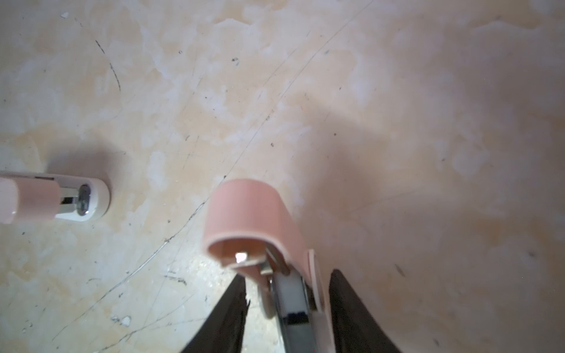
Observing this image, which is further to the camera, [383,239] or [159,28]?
[159,28]

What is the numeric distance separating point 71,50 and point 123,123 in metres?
0.079

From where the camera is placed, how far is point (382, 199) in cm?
10.5

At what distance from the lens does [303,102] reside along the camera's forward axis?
11.7cm

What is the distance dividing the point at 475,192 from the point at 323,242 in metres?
0.079

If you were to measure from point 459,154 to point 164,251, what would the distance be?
177 millimetres

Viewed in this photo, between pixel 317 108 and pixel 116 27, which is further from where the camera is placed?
pixel 116 27

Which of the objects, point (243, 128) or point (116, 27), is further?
point (116, 27)

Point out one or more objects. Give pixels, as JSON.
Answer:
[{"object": "pink stapler", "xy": [253, 214]}]

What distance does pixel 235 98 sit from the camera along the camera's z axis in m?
0.125

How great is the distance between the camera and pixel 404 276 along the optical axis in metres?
0.101

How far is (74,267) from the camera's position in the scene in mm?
139

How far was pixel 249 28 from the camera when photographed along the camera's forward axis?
12.7 centimetres

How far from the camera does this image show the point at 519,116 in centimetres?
9.6

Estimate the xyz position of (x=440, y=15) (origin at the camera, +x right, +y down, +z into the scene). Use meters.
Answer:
(0.083, -0.080, 0.106)

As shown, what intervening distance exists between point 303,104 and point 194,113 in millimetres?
72

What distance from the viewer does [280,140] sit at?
11.8cm

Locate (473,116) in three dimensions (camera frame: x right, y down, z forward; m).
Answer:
(0.095, -0.027, 0.100)
